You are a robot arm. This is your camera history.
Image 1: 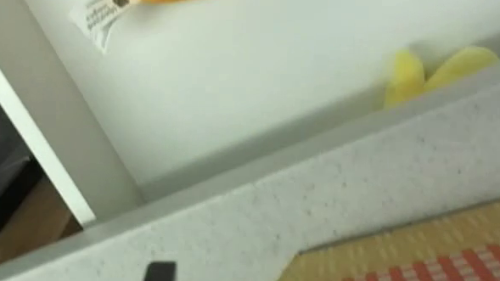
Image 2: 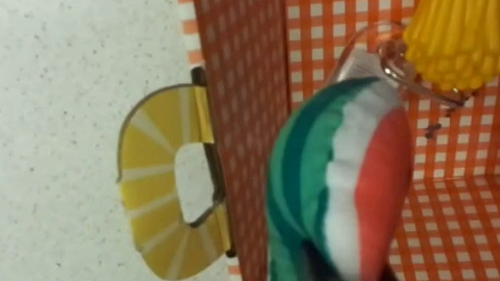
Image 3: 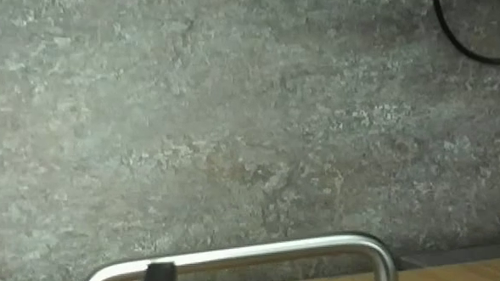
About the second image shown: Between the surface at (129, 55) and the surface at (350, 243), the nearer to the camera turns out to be the surface at (350, 243).
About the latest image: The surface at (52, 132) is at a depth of 94 cm.
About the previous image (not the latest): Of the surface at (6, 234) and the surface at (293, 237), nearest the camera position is the surface at (293, 237).
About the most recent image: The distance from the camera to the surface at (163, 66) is 96 cm.
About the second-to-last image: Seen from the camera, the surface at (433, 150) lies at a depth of 34 cm.
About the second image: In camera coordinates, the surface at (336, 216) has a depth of 15 cm.
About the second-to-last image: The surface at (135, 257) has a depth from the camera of 38 cm.
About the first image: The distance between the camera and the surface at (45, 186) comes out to 59 cm.
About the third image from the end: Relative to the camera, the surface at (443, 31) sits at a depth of 46 cm.
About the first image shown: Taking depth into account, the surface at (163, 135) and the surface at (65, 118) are 8 cm apart.
